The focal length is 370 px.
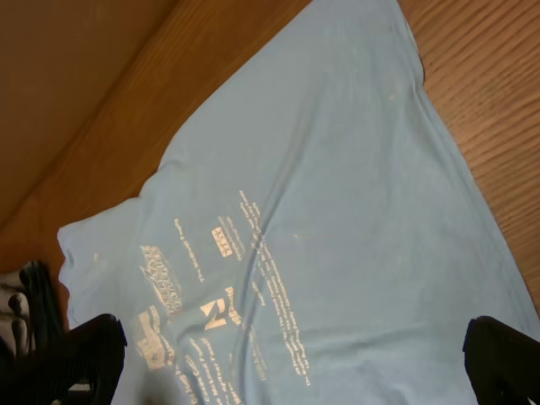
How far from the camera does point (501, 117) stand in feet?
1.04

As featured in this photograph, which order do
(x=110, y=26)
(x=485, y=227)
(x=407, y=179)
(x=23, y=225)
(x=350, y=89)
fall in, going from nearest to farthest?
(x=485, y=227), (x=407, y=179), (x=350, y=89), (x=110, y=26), (x=23, y=225)

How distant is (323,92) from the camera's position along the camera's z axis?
409mm

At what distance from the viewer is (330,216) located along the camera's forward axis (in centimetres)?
41.3

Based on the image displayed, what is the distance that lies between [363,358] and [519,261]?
19.1 cm

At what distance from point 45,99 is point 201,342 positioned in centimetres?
41.8

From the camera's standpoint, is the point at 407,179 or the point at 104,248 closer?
the point at 407,179

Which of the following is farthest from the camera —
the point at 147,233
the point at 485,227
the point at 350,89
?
the point at 147,233

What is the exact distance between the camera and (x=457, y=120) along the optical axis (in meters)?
0.34

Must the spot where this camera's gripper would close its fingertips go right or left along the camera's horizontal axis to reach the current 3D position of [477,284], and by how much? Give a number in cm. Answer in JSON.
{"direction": "right", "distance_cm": 19.3}

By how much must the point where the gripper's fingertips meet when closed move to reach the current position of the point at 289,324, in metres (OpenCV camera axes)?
(0.019, 0.116, 0.355)

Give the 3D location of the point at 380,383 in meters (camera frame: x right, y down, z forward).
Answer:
(0.122, 0.198, 0.392)

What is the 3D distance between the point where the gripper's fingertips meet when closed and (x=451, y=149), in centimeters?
31.1

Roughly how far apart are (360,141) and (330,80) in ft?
0.26

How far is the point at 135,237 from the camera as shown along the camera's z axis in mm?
590

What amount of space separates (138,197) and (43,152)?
217 mm

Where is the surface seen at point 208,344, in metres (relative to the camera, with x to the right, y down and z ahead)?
(-0.085, 0.201, 0.522)

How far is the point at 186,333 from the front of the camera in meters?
0.54

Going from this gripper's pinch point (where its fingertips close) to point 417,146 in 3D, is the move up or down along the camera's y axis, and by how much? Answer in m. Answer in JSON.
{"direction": "up", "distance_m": 0.091}

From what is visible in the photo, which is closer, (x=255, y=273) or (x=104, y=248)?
(x=255, y=273)

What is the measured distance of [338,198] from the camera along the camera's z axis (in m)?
0.41

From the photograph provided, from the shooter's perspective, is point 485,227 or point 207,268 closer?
point 485,227

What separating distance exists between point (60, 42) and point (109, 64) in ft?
0.27

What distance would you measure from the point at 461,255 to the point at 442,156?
9.8cm

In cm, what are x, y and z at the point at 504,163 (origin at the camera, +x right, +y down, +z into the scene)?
(21.5, -3.6, 31.8)

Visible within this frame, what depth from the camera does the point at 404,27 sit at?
35.7 cm

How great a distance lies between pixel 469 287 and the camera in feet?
1.11
